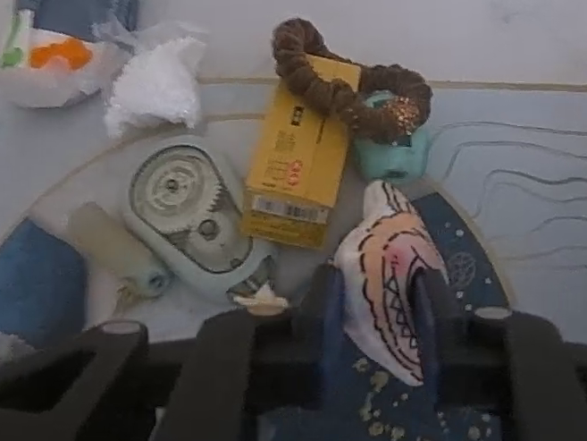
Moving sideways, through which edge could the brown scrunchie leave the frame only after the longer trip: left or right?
left
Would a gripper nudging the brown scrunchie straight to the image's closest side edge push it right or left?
right
